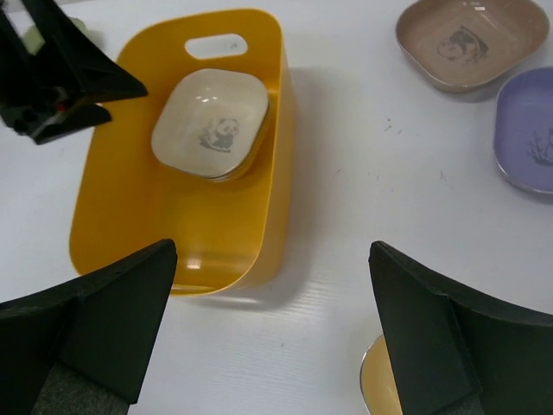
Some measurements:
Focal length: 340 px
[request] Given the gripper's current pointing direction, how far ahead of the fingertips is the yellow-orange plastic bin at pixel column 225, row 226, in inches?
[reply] That'd be 6.7 in.
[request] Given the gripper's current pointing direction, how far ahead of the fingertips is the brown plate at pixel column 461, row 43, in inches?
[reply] That'd be 13.8 in.
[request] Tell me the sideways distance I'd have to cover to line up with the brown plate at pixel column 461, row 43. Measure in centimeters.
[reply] Just about 22.8 cm right.
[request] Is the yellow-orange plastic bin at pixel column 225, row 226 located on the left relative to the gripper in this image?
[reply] Yes.
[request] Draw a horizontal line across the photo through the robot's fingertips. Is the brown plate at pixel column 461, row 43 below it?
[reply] No.
